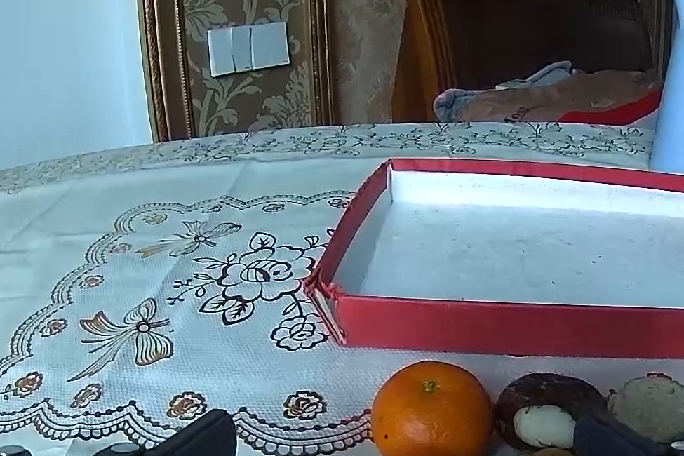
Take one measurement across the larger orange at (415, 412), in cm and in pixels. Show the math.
Physical size ≈ 4.2 cm
Endpoints: (373, 403), (491, 430)
Apparent size = √((491 - 373)² + (430 - 403)²) = 121 px
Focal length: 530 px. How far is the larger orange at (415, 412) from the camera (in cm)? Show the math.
Distance from the camera = focal length · physical size / apparent size = 530 · 4.2 / 121 = 18.4 cm
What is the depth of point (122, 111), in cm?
79.1
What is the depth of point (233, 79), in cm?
90.4
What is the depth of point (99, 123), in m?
0.78
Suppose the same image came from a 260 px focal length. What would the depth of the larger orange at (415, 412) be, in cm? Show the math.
Distance from the camera = focal length · physical size / apparent size = 260 · 4.2 / 121 = 9.0 cm
